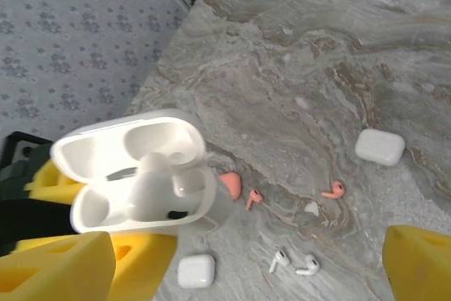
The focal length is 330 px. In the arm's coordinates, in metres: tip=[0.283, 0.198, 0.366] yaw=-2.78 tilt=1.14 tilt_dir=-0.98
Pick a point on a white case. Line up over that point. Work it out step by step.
White case: at (161, 142)
Spot straight below the gripper: below the image
Offset right in the image: about -0.024 m
Offset up in the image: about 0.033 m
Image right, in the arm's axes = (cos(yaw), sin(yaw)) = (cos(-2.78), sin(-2.78)) = (-0.935, -0.354)
Image up, in the arm's axes = (-sin(yaw), cos(yaw)) = (0.354, -0.935)
Move = offset right * image right + offset up * image up = -0.024 * (-0.935, -0.354) + 0.033 * (0.354, -0.935) = (0.034, -0.022) m
Target = tip + move = (0.283, 0.198) + (0.034, -0.022) = (0.317, 0.176) m
Length of the move = sqrt(0.034^2 + (-0.022)^2) = 0.040 m
Lined up before moving (within 0.02 m)? 0.040 >= 0.02, so no
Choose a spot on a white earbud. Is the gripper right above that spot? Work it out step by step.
White earbud: at (313, 265)
Spot straight below the gripper: below the image
Offset right in the image: about -0.080 m
Offset up in the image: about 0.066 m
Image right, in the arm's axes = (cos(yaw), sin(yaw)) = (cos(-2.78), sin(-2.78)) = (-0.935, -0.354)
Image up, in the arm's axes = (-sin(yaw), cos(yaw)) = (0.354, -0.935)
Move = offset right * image right + offset up * image up = -0.080 * (-0.935, -0.354) + 0.066 * (0.354, -0.935) = (0.098, -0.033) m
Target = tip + move = (0.283, 0.198) + (0.098, -0.033) = (0.381, 0.165) m
Length of the move = sqrt(0.098^2 + (-0.033)^2) = 0.103 m
Lined up (within 0.02 m)? 0.103 >= 0.02, so no
